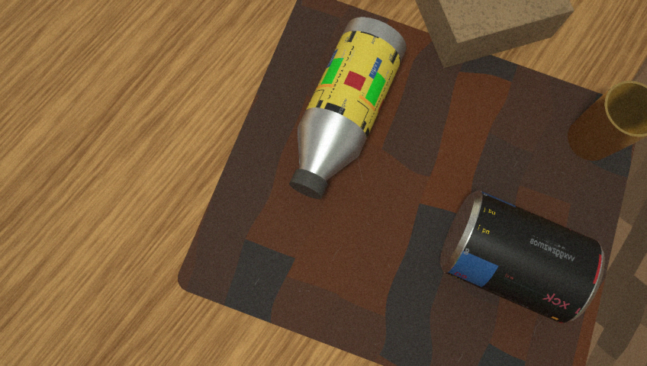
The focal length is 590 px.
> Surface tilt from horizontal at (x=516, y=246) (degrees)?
about 7°
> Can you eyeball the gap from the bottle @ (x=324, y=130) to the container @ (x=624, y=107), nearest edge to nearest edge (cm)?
about 17 cm
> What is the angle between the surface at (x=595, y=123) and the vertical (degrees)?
about 2°
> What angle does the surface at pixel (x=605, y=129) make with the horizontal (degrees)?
about 88°
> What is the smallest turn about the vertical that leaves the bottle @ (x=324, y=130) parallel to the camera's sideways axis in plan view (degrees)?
about 66°
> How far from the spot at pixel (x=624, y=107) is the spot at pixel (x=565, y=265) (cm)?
about 17 cm
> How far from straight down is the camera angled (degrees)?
about 16°
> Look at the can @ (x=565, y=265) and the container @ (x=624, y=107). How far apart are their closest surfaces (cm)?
about 8 cm
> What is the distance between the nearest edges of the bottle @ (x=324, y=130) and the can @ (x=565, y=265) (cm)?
about 10 cm
